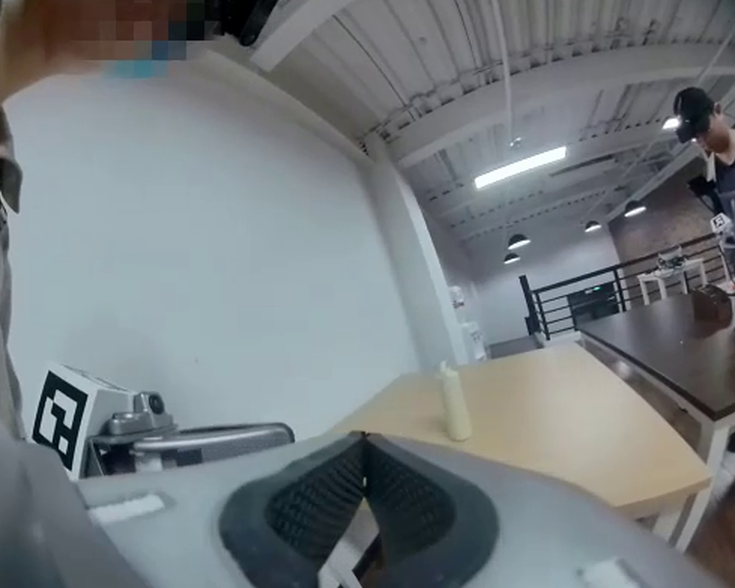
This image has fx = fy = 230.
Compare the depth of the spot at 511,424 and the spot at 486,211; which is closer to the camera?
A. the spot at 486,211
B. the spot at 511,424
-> B
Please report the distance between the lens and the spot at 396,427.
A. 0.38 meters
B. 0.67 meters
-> B
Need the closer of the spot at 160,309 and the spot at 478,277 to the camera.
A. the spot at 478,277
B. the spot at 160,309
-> B
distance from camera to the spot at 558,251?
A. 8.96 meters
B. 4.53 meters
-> B
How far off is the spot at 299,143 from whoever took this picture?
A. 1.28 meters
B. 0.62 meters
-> A
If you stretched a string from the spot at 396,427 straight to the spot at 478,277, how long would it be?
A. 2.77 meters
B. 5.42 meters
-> B
